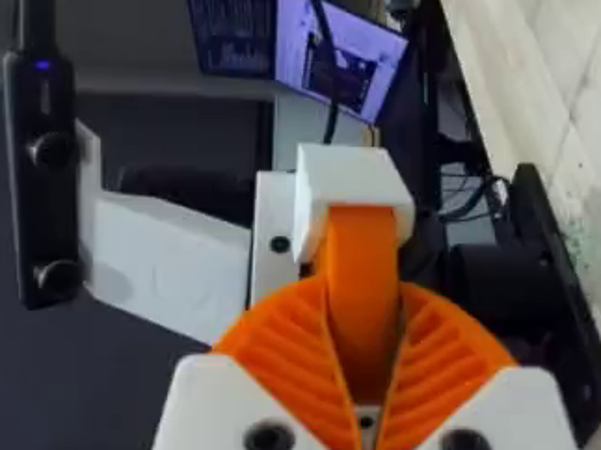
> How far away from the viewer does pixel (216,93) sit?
328.5 cm
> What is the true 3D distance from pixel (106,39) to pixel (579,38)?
294.1 cm
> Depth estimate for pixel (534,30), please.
49.8 cm
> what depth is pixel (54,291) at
34.3 cm
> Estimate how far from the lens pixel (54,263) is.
33.9 cm
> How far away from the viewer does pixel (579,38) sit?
41.9 cm
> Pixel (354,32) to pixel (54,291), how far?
69.0 cm
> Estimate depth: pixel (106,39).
308.9 cm
